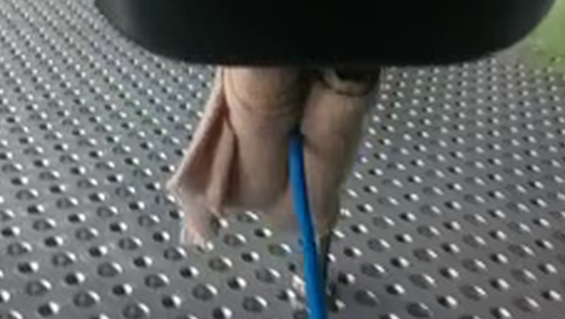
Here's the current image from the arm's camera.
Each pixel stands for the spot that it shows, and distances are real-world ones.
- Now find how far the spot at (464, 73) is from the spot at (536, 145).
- Roughly 12.2 centimetres.
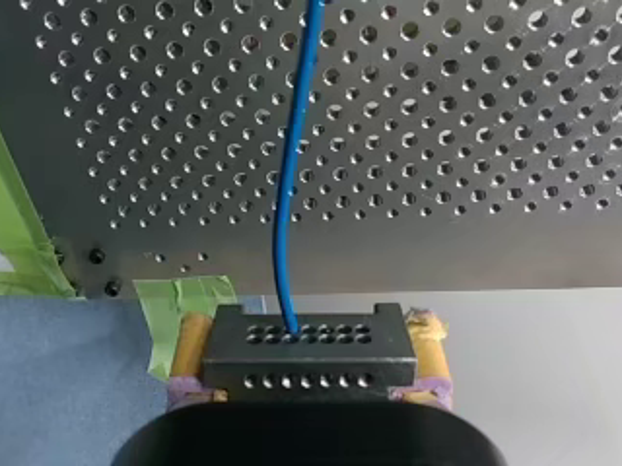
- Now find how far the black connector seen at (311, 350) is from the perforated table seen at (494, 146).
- Roughly 25.0 centimetres.
